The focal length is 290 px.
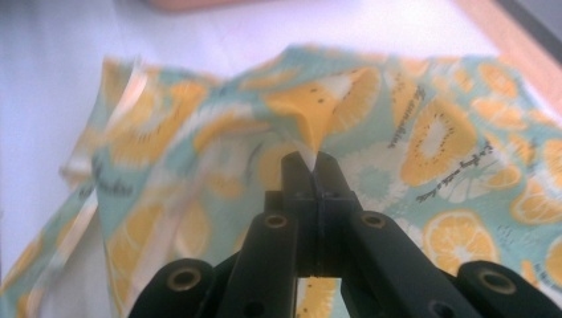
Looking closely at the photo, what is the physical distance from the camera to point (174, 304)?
0.05 meters

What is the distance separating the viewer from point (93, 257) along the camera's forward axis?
0.20 meters

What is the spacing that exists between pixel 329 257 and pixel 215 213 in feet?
0.26

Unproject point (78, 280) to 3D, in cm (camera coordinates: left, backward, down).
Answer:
(13.6, -19.3, 8.2)

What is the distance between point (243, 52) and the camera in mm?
294

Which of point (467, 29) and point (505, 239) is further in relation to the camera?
point (467, 29)

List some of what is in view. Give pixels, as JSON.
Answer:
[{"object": "fruit-print cloth", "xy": [412, 133]}]

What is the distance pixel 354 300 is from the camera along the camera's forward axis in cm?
6.7

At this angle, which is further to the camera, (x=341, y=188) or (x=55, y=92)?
(x=55, y=92)

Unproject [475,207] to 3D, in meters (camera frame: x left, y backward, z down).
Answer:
(-0.125, -0.184, 0.031)

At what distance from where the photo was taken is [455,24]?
1.155 feet

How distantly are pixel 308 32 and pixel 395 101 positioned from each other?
188 mm

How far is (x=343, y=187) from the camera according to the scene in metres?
0.09

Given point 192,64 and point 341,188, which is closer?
point 341,188

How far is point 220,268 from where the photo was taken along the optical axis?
6.4cm

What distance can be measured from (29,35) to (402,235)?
361 mm

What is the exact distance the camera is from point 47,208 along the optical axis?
21.0cm
